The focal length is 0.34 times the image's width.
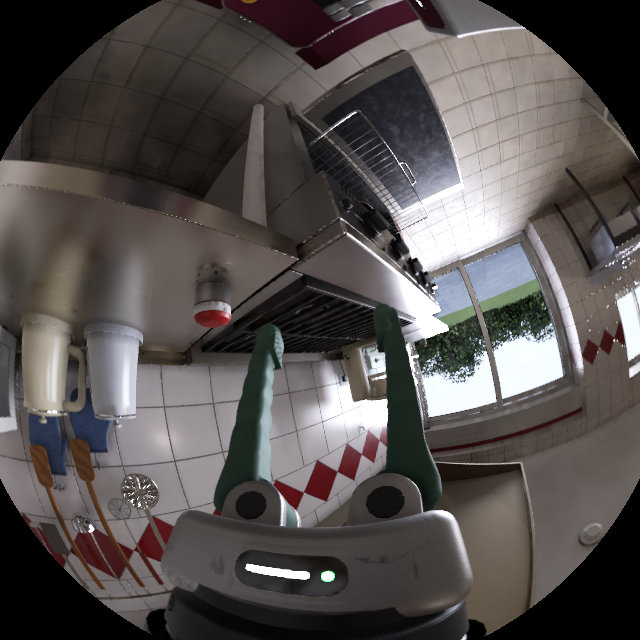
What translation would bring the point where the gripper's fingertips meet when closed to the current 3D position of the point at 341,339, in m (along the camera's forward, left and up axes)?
(0.759, -0.088, -0.078)

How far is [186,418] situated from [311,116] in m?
1.076

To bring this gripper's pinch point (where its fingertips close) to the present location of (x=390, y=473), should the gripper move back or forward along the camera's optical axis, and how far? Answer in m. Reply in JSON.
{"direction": "back", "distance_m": 0.129}

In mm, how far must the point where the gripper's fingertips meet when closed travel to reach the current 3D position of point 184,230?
189

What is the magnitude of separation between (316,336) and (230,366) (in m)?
0.398

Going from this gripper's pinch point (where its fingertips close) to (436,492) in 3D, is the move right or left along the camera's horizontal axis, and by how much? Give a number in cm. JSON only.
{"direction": "right", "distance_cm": 2.4}

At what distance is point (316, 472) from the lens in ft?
3.102

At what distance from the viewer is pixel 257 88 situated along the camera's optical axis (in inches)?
18.64

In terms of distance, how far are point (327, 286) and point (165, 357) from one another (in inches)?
25.15

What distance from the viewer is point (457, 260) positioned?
7.491 feet

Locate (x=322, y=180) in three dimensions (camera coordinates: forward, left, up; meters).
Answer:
(0.305, -0.004, 0.231)

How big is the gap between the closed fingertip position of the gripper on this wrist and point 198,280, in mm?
238

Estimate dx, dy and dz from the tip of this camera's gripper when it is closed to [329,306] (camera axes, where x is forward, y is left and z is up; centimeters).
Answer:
(38.7, -1.9, 4.2)

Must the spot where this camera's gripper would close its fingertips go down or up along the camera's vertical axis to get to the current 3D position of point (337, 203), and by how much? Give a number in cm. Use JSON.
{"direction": "up", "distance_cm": 18.2}

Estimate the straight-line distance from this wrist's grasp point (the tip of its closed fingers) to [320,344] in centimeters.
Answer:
77.9

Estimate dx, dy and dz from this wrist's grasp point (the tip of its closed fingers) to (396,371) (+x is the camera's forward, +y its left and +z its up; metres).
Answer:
(-0.083, -0.029, -0.016)

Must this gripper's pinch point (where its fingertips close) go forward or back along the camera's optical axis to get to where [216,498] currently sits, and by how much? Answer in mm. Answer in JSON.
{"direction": "back", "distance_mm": 130}

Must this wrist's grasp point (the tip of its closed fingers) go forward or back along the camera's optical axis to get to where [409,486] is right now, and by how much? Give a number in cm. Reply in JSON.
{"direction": "back", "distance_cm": 13.4}

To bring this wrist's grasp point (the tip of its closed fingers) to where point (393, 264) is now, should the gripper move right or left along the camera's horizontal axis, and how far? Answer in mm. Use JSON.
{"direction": "right", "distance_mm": 139}

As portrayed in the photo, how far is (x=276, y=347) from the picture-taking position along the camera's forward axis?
142 mm
